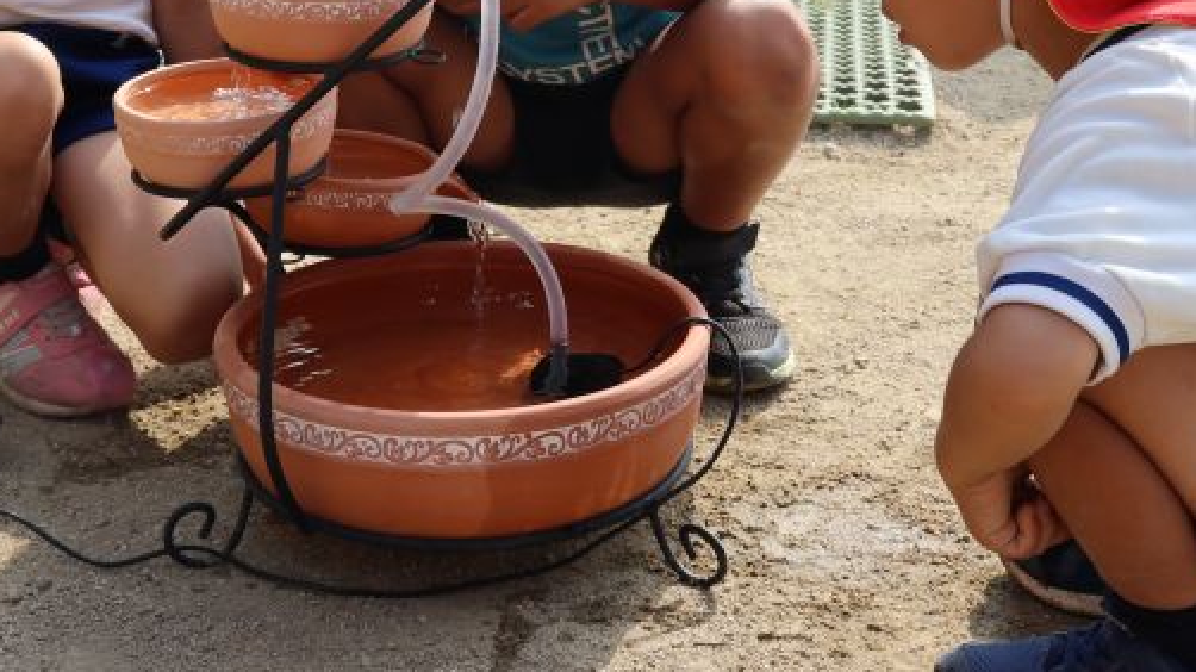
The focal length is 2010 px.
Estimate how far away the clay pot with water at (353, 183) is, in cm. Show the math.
Edges: (246, 201), (432, 216)
Real span ≈ 17.5 cm
Apparent span = √((432 − 246)² + (216 − 201)²) = 187 px
Depth = focal length × real span / apparent span = 2010 × 17.5 / 187 = 188.1 cm
